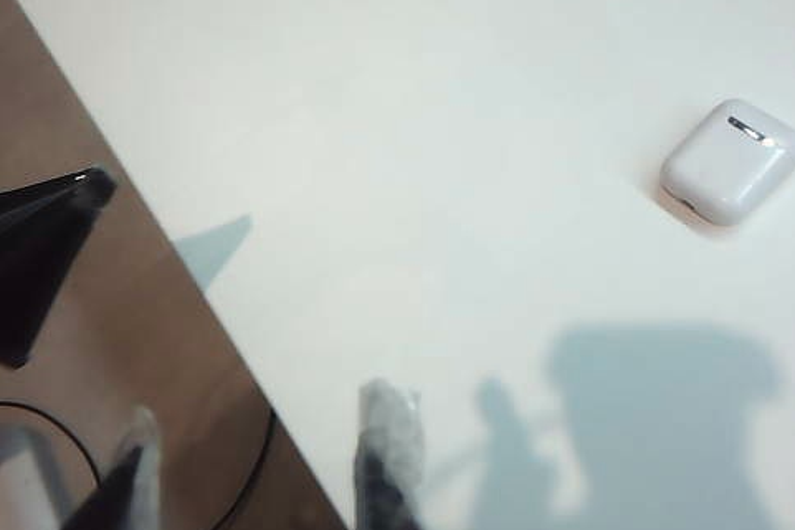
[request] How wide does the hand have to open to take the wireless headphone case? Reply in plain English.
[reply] Just about 5.6 cm.
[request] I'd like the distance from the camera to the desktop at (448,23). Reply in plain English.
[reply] About 46.2 cm.
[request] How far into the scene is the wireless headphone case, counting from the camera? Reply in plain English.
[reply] Approximately 33.9 cm.
